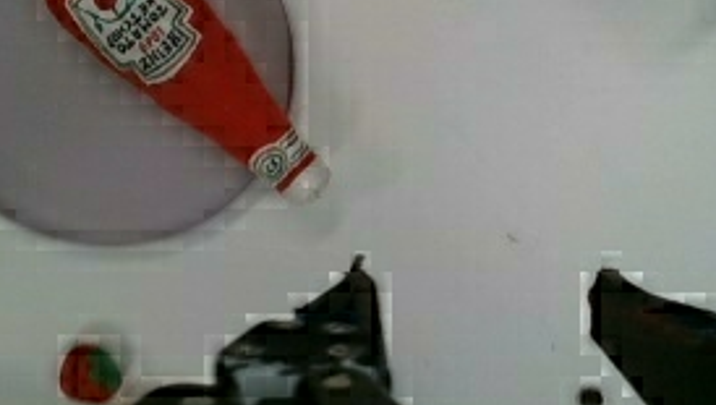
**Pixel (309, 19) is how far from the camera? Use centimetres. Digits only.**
52.0

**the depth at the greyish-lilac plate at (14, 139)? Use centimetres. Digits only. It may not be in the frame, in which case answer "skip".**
51.0

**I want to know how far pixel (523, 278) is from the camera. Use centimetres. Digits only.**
52.4

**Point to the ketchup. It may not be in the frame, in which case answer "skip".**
(181, 71)

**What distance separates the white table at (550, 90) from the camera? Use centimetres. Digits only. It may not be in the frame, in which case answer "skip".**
52.6

